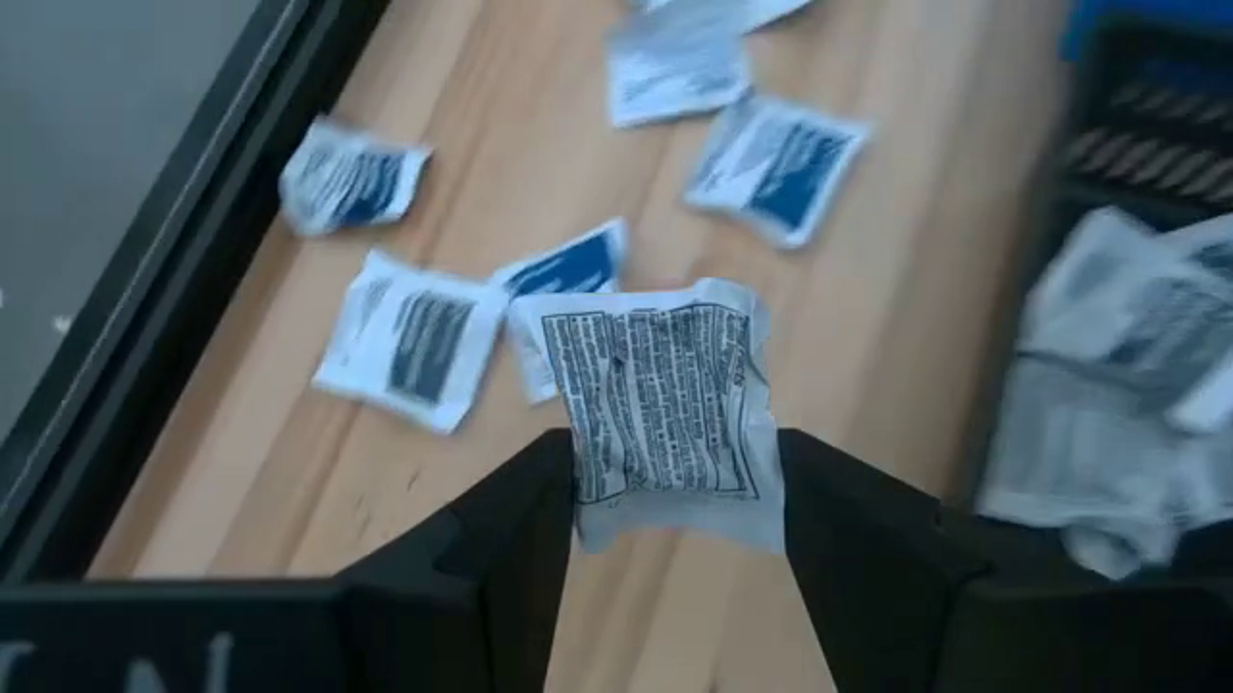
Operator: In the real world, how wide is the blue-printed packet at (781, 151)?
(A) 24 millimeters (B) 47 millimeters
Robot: B
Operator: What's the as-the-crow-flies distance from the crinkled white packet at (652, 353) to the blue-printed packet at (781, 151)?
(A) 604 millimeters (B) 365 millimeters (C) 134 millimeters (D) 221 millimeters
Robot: C
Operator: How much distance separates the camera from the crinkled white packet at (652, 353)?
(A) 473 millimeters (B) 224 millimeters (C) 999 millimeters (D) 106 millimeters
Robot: D
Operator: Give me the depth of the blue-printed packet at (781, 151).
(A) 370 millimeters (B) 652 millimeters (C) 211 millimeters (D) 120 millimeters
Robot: C
